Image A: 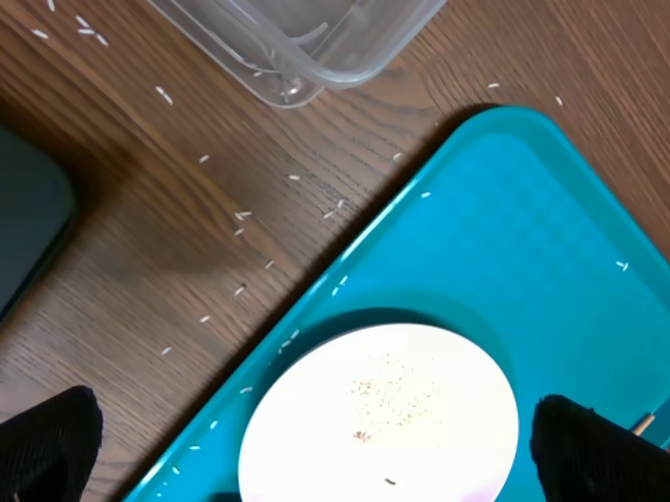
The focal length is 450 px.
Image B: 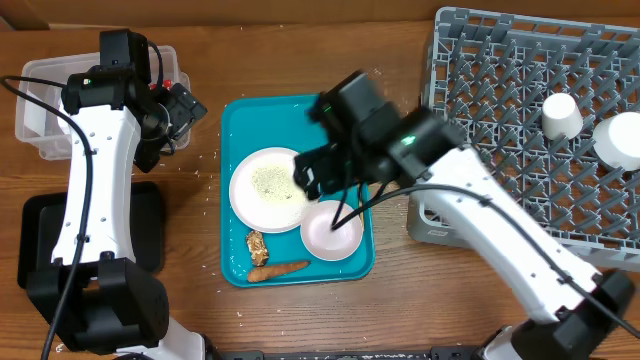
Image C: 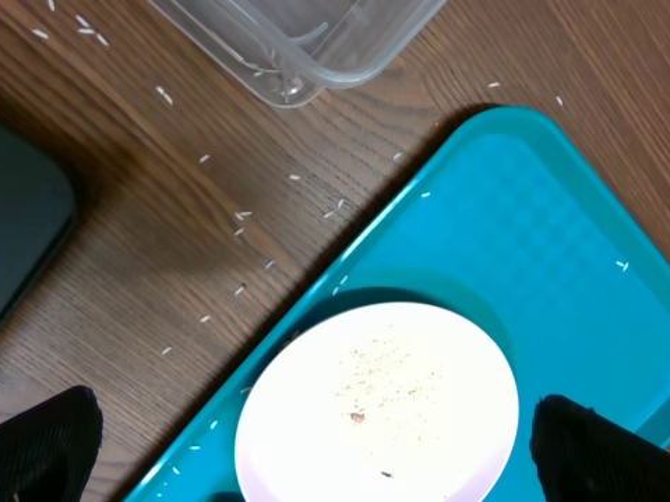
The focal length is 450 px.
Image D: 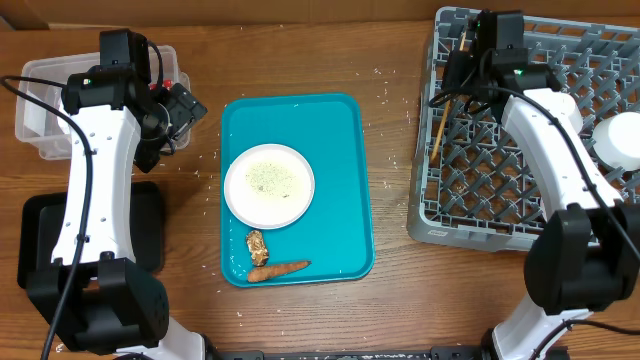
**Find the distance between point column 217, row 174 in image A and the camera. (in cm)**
24.9 cm.

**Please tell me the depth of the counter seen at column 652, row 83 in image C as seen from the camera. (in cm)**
29.9 cm.

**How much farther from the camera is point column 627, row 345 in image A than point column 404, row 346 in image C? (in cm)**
5.0 cm.

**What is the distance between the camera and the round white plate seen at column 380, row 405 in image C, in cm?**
29.8 cm.

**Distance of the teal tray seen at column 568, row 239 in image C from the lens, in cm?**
30.8 cm.

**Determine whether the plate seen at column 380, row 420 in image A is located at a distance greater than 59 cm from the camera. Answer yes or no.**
No.

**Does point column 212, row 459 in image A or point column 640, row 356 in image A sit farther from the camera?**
Point column 640, row 356 in image A.

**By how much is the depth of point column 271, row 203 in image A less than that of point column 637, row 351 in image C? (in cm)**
8.5 cm.

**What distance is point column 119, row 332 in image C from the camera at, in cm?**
25.7 cm.

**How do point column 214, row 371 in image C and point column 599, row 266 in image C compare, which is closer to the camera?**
Point column 214, row 371 in image C.

